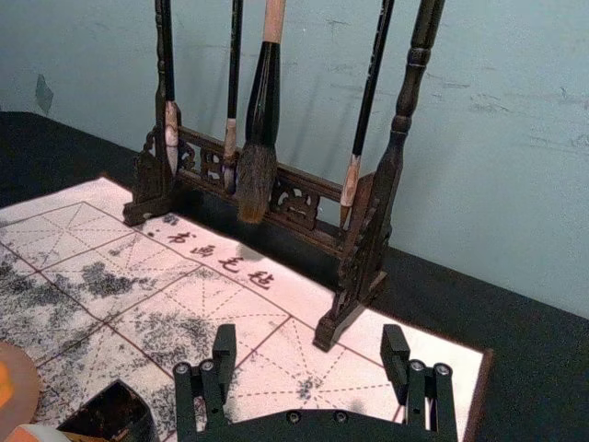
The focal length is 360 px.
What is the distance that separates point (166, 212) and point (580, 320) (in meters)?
0.432

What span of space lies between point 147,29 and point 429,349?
525mm

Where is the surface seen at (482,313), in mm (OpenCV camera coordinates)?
(171, 83, 322)

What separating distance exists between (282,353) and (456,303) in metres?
0.174

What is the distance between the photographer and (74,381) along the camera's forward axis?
0.226 meters

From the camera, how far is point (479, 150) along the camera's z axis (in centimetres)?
33.7

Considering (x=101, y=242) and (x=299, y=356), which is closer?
(x=299, y=356)

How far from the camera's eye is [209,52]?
1.502 ft

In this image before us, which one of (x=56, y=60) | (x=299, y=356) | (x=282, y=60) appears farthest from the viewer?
(x=56, y=60)

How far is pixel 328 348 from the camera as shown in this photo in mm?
266

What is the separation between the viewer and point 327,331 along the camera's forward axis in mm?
264

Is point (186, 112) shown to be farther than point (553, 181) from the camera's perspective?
Yes

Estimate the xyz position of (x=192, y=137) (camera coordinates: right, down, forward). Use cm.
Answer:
(-9.8, -8.2, 35.8)

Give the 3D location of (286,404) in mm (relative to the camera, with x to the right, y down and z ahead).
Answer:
(-3, 116, 227)

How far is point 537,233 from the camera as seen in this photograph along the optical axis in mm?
334

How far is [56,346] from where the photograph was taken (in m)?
0.248

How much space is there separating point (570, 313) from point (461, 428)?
197 millimetres

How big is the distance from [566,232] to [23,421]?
16.58 inches

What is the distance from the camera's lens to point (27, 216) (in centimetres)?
38.8

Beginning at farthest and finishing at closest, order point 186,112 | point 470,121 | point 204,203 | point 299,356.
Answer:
1. point 186,112
2. point 204,203
3. point 470,121
4. point 299,356

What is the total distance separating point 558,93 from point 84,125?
2.324 feet

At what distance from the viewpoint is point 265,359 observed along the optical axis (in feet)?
0.837
